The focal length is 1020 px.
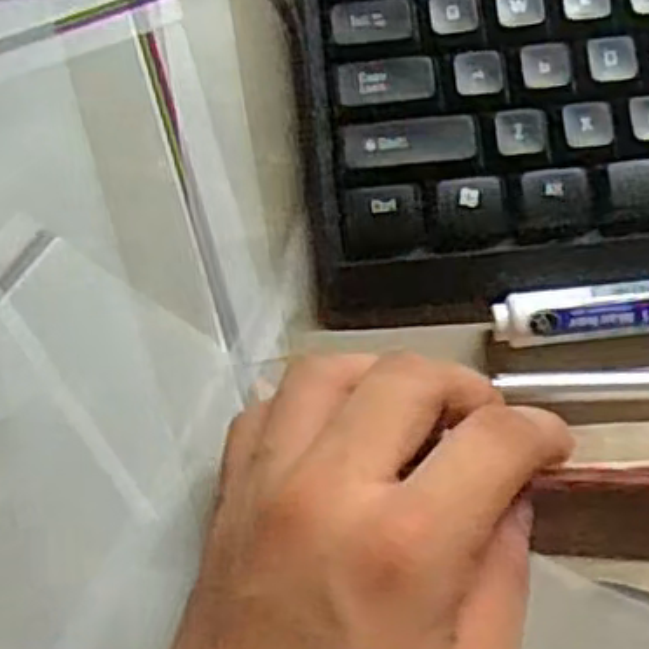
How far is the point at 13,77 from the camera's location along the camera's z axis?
0.32m

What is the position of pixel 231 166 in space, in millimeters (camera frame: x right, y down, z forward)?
(-28, -48, 313)

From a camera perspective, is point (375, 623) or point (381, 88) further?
point (381, 88)

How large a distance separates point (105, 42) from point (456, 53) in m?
0.11

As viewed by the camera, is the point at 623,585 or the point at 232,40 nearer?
the point at 623,585

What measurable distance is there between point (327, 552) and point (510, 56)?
0.506 feet

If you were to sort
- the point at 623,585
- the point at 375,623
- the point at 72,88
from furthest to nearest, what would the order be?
the point at 72,88 > the point at 623,585 > the point at 375,623

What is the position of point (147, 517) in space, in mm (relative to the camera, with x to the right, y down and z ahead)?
(-49, 54, 285)

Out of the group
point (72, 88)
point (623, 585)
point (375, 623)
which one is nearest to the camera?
point (375, 623)

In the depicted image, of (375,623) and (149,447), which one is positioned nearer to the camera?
(375,623)

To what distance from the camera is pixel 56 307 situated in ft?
0.99

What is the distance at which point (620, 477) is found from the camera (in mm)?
269

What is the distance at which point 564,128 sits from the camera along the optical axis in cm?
28.5

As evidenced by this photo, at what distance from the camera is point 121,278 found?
11.96 inches

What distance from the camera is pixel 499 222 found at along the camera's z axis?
282mm

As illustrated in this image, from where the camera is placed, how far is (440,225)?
0.924ft

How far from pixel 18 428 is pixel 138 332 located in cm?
4.3

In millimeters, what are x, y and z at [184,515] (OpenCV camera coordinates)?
(-39, 54, 286)

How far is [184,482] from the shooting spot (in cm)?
28.8

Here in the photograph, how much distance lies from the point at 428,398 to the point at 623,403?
7.3 centimetres

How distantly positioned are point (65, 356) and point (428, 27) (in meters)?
0.14

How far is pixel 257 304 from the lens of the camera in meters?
0.30

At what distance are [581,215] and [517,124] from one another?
31 mm
